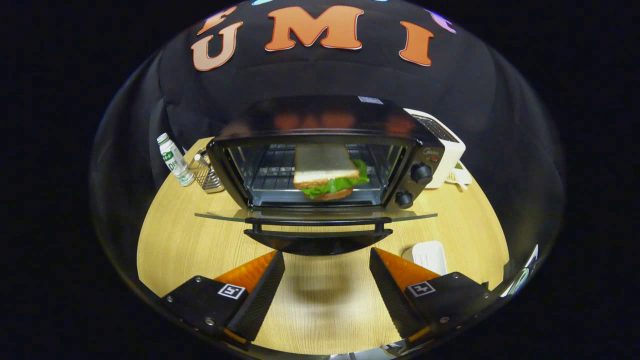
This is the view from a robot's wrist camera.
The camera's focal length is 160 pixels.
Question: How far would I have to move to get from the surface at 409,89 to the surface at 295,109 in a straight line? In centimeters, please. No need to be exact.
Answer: 57 centimeters

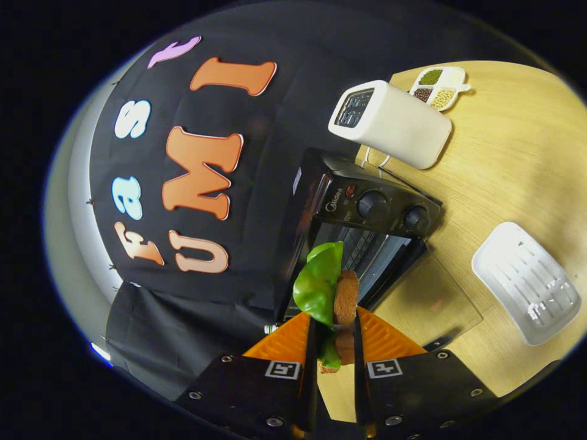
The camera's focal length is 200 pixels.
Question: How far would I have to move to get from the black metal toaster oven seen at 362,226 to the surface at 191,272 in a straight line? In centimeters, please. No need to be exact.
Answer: 101 centimeters

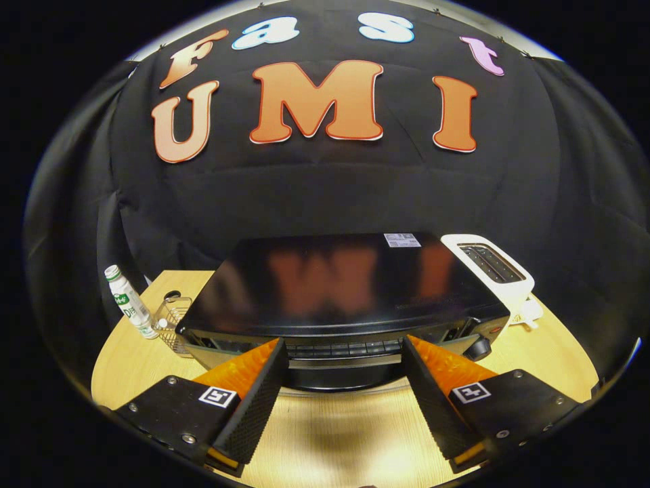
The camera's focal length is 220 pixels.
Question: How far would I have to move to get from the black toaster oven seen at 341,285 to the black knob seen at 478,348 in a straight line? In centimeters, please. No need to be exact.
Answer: 17 centimeters

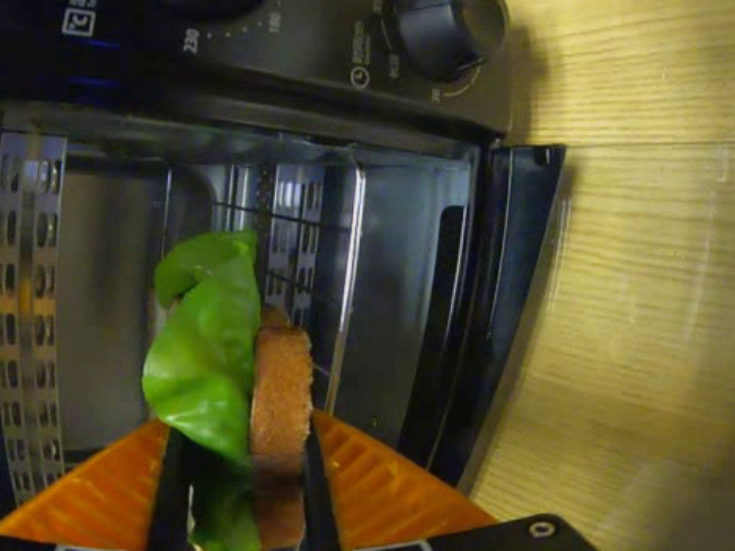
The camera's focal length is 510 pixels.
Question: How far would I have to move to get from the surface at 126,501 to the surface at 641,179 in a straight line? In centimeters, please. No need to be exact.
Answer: 19 centimeters

